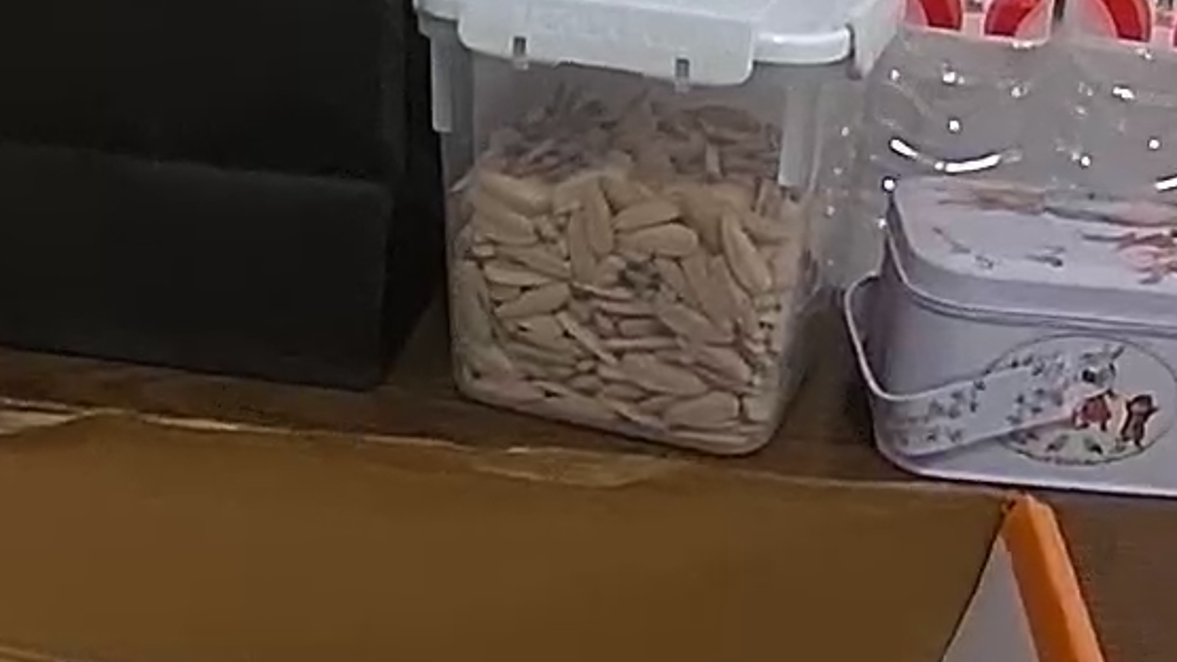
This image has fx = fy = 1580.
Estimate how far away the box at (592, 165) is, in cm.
42.2
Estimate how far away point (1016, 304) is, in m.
0.40
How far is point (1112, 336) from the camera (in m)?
0.40
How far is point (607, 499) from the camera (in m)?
0.29
